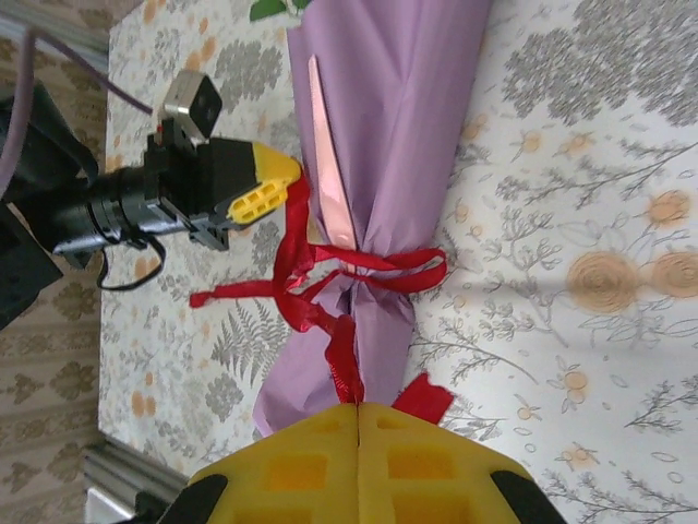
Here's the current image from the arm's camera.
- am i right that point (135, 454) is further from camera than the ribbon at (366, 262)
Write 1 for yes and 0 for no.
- 1
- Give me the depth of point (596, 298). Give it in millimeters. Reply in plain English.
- Seen from the camera, point (596, 298) lies at a depth of 268 mm.
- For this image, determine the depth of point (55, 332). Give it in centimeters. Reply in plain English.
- Relative to the camera, point (55, 332) sits at a depth of 73.6 cm.
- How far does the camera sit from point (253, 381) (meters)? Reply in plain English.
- Point (253, 381) lies at roughly 0.473 m from the camera.
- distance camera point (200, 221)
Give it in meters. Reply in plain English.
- Measured from the camera, point (200, 221) is 0.313 m away.
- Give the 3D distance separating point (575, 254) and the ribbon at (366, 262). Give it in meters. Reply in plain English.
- The real-world distance between point (575, 254) and the ribbon at (366, 262) is approximately 0.139 m.
